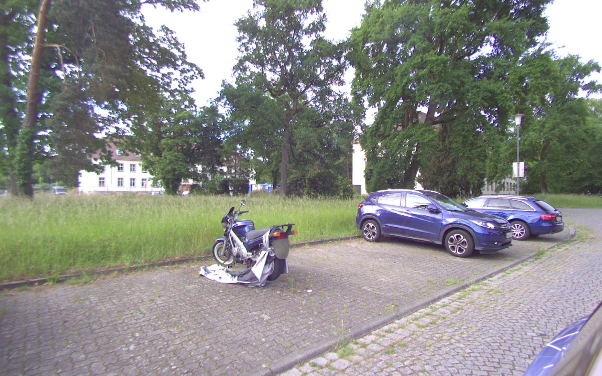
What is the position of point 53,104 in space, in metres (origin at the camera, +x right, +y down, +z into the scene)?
(-12.79, -4.13, 16.51)

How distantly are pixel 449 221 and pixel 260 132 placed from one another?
825 inches

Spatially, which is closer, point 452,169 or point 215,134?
point 452,169

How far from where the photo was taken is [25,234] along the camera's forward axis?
5868mm

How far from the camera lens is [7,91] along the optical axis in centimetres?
1959

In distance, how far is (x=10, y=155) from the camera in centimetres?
2048

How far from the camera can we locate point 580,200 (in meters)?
34.1

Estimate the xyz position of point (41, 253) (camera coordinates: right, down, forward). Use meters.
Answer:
(-4.48, 1.08, 5.52)

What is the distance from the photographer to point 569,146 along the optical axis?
5156 cm

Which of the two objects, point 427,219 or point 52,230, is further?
point 427,219

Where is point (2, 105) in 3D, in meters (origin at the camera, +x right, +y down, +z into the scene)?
(-20.50, -5.47, 21.88)

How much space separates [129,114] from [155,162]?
2050 centimetres

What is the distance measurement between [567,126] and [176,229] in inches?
2308

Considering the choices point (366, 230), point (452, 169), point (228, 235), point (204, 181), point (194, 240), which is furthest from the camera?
point (204, 181)

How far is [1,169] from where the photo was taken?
2184 centimetres

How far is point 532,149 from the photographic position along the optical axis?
5236 centimetres

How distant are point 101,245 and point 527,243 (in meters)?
11.5

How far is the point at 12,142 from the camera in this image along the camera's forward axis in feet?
72.9

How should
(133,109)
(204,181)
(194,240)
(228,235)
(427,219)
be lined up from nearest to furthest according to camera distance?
1. (228,235)
2. (194,240)
3. (427,219)
4. (133,109)
5. (204,181)

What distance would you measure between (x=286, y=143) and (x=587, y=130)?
47605 millimetres

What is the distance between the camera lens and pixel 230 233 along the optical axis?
242 inches

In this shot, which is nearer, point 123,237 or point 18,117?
point 123,237

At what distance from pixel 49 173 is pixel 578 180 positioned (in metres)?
78.5
